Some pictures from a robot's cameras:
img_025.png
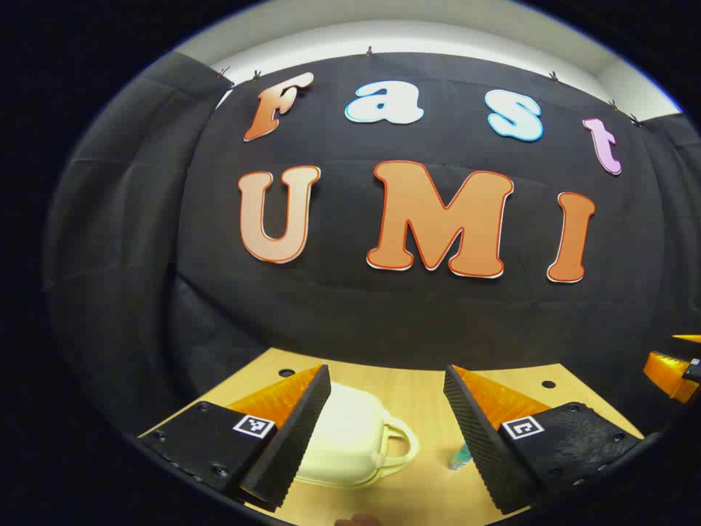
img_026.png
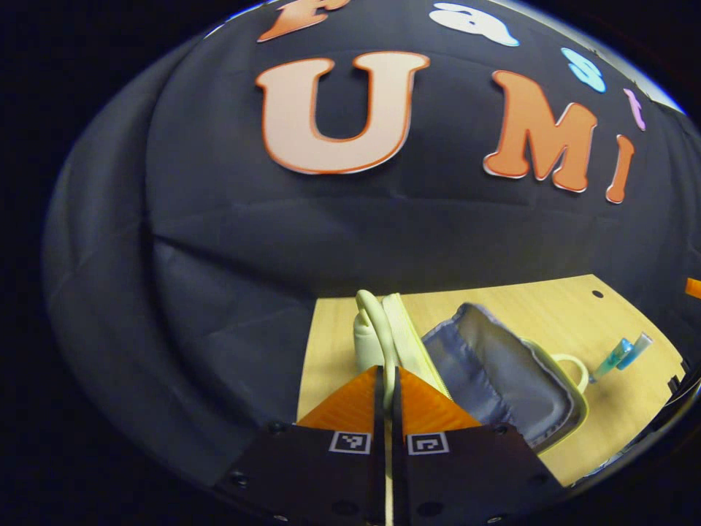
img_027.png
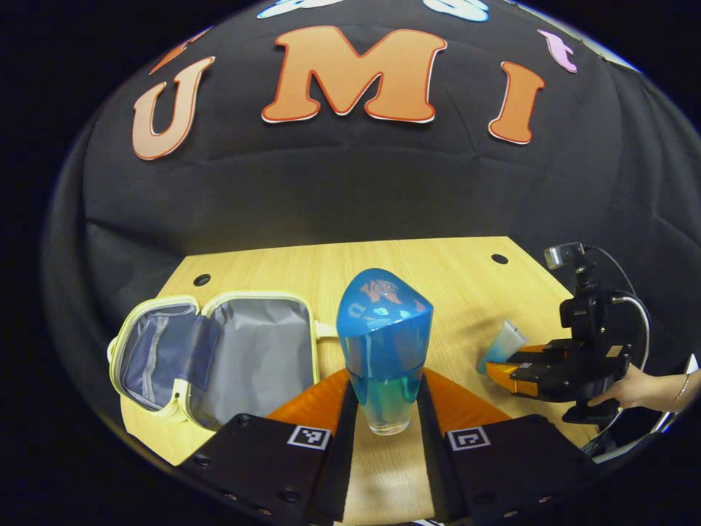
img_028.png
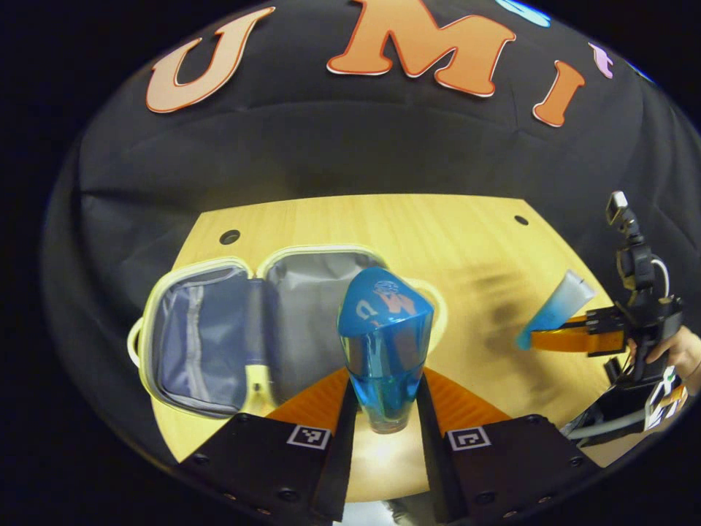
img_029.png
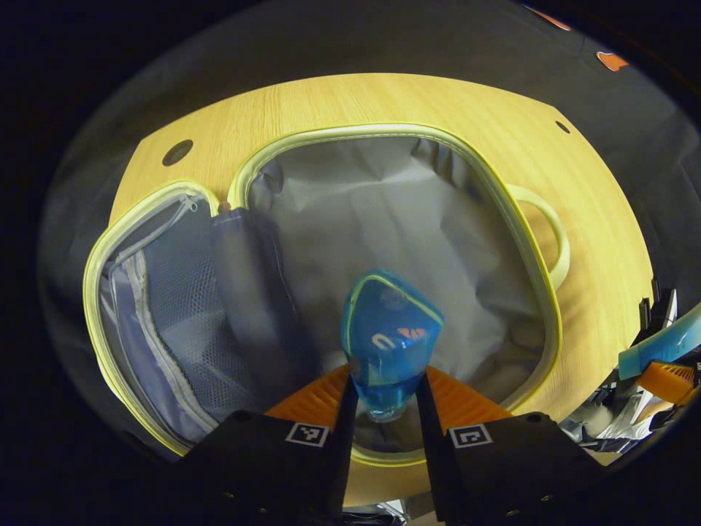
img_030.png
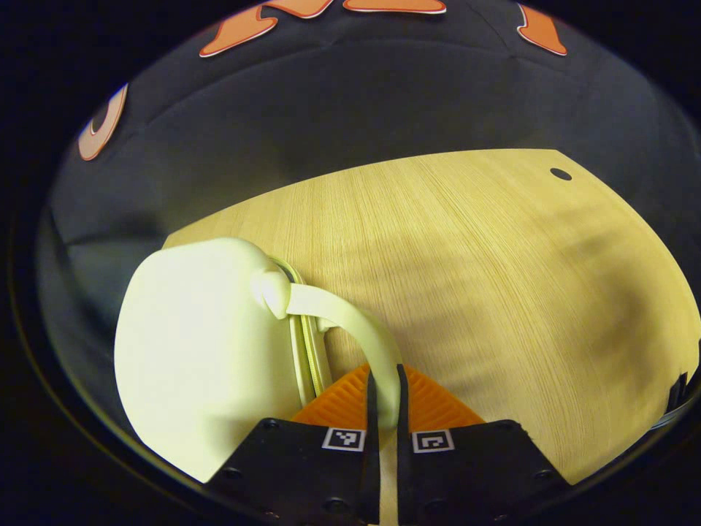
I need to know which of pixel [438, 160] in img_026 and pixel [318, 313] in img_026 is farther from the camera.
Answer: Pixel [318, 313] in img_026.
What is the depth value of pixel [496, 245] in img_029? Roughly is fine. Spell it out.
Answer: Nineteen centimetres.
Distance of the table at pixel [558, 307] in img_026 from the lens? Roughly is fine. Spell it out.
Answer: Fifty centimetres.
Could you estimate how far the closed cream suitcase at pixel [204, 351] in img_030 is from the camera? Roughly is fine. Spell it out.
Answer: Twelve centimetres.
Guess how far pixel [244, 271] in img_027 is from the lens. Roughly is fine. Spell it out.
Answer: Sixty centimetres.
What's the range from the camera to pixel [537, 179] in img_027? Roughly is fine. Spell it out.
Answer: Fifty-three centimetres.
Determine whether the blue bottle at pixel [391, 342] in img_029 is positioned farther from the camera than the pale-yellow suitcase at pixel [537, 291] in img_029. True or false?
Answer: False.
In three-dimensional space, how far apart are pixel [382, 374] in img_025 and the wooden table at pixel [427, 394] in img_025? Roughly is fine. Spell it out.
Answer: Eighteen centimetres.
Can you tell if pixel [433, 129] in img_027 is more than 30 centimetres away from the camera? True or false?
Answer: True.
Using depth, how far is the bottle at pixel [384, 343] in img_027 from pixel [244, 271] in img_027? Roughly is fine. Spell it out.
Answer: Sixty centimetres.
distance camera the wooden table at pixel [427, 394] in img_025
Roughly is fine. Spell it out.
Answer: Sixty-one centimetres.
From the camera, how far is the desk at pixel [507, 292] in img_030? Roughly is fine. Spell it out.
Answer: Twenty-three centimetres.
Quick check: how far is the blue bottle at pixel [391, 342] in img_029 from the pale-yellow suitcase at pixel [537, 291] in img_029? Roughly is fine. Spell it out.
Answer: Seventeen centimetres.
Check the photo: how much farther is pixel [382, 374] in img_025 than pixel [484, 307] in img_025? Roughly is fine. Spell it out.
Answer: Fourteen centimetres.
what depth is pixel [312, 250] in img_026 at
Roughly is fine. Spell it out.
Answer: Fifty-five centimetres.
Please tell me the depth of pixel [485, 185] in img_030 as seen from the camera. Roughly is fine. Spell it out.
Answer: Thirty-four centimetres.
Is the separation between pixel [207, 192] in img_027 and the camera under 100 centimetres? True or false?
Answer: True.
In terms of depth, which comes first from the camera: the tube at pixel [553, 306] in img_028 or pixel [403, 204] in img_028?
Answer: The tube at pixel [553, 306] in img_028.
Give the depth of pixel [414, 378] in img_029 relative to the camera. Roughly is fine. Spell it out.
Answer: Ten centimetres.
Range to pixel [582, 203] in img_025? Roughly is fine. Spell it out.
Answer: Forty-four centimetres.
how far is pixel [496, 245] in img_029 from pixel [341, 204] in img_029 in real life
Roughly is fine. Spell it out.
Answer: Sixteen centimetres.
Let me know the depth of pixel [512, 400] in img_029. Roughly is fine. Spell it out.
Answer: Thirteen centimetres.
